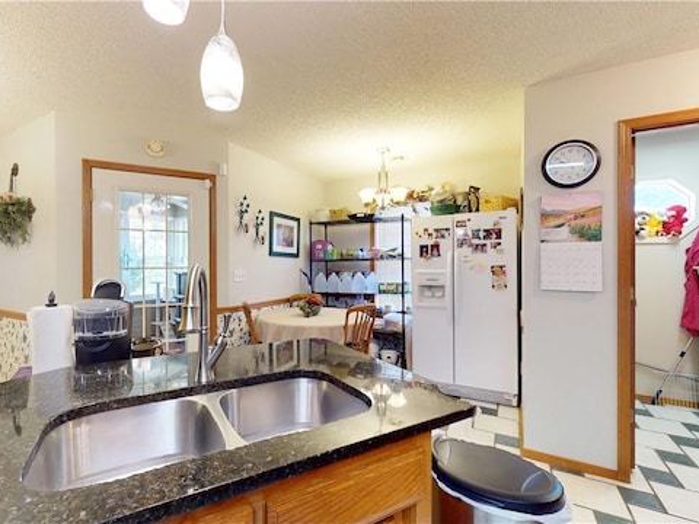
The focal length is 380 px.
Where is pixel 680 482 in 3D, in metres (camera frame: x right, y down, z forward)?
(1.77, 1.19, 2.22)

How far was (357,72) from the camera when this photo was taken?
6.99 feet

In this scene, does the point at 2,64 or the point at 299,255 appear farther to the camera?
the point at 299,255

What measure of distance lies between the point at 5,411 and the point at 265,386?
2.27ft

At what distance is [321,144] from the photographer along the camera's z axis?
338 cm

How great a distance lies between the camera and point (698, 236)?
10.7 ft

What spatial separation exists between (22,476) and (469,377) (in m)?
3.23

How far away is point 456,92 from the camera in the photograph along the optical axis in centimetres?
243

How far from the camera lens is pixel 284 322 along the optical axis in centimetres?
305

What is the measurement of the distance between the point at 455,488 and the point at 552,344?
5.13 feet

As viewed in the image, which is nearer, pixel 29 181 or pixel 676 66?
pixel 676 66

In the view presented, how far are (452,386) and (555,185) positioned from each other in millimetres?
1945

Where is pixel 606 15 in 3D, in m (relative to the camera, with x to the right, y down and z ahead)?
(1.09, -1.06, 1.74)

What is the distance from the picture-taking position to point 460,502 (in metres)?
1.09

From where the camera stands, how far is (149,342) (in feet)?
6.98

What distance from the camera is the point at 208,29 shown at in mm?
1691

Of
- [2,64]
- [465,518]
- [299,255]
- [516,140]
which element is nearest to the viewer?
[465,518]

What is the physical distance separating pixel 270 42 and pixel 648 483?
304 centimetres

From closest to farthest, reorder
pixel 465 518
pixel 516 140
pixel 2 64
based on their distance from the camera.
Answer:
pixel 465 518, pixel 2 64, pixel 516 140

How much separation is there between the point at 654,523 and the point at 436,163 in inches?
128

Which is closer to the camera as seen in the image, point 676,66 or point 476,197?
point 676,66

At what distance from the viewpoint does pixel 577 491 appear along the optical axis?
6.91 feet

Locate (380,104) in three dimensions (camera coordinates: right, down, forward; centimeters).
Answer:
(19, -106, 256)
